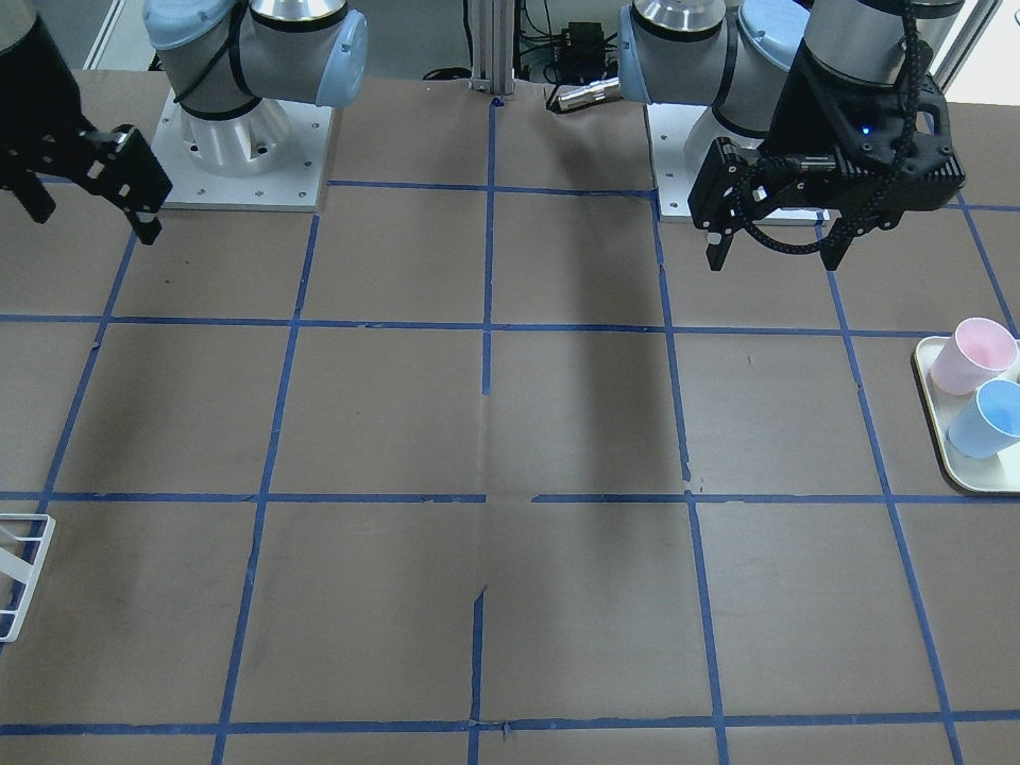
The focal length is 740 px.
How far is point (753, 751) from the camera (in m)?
0.73
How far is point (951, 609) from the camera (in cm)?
81.5
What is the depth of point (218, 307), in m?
0.96
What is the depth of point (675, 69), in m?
0.94
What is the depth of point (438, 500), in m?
0.85
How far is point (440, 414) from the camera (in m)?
0.91
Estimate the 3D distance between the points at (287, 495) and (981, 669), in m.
0.78
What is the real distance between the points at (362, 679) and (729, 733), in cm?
37.3
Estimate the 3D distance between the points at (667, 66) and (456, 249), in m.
0.36
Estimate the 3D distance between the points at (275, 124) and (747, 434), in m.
0.78
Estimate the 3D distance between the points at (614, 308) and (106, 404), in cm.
64.3
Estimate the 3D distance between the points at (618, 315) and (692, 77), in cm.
31.6
